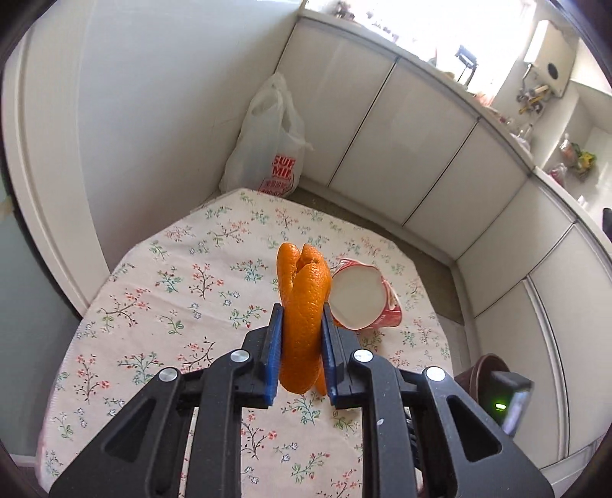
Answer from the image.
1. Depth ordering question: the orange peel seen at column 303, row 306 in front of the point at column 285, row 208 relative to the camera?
yes
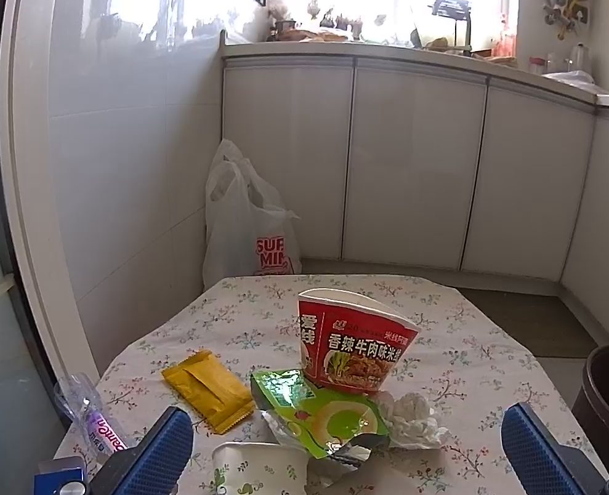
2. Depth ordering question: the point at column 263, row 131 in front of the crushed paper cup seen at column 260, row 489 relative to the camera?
no
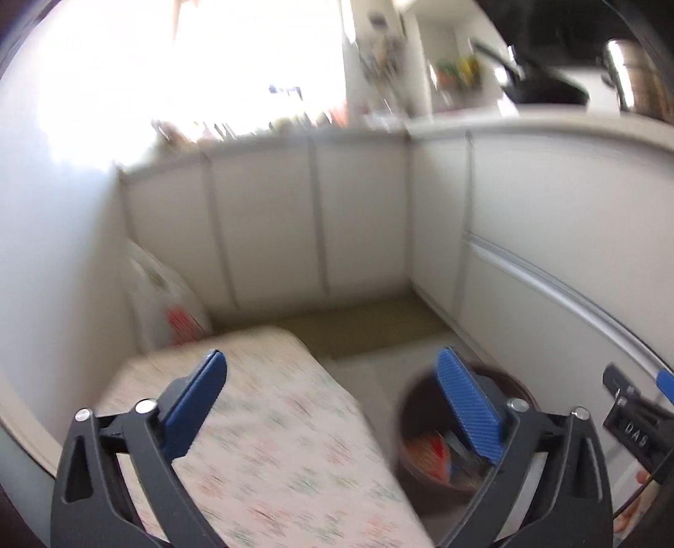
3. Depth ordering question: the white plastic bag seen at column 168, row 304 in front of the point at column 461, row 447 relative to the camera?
no
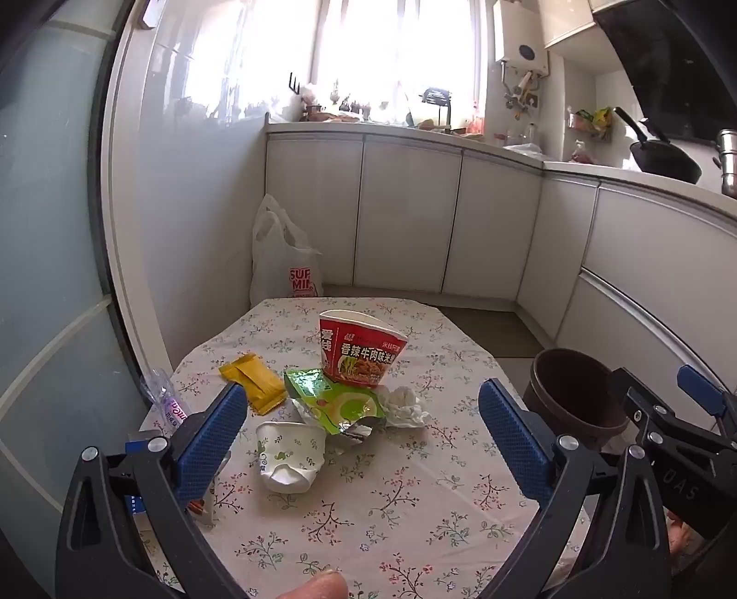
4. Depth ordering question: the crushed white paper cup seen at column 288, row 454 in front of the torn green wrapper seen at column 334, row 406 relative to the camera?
yes
